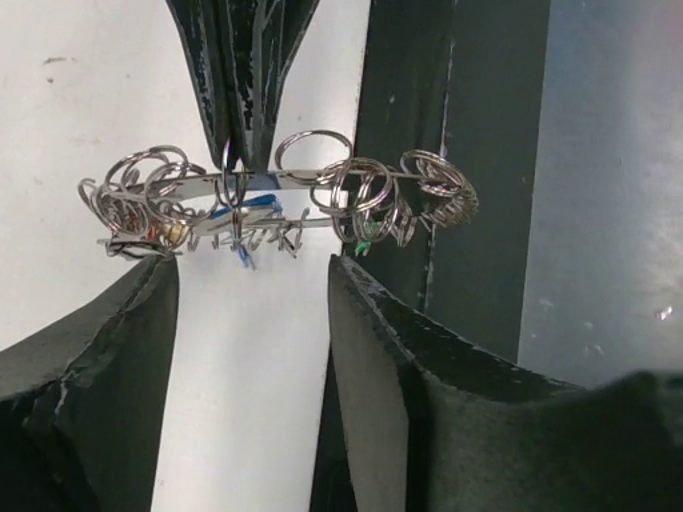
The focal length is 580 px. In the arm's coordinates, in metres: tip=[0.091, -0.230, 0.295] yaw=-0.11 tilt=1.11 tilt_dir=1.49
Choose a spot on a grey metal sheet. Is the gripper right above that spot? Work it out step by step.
Grey metal sheet: pixel (671, 284)
Going straight down, the gripper lands at: (280, 311)
Offset right in the image ~ 0.267 m
Offset up in the image ~ 0.017 m
Image right, in the arm's axes = (cos(yaw), sin(yaw)) = (cos(-0.11), sin(-0.11)) = (0.994, -0.110)
Image up, in the arm's axes = (-sin(yaw), cos(yaw)) = (0.110, 0.994)
Move = offset right * image right + offset up * image up = 0.267 * (0.994, -0.110) + 0.017 * (0.110, 0.994) = (0.267, -0.012) m
New position = tip + move = (0.091, -0.230) + (0.267, -0.012) = (0.358, -0.242) m
Distance to move = sqrt(0.267**2 + (-0.012)**2) = 0.267 m
Lined up (within 0.02 m)? 0.267 >= 0.02, so no
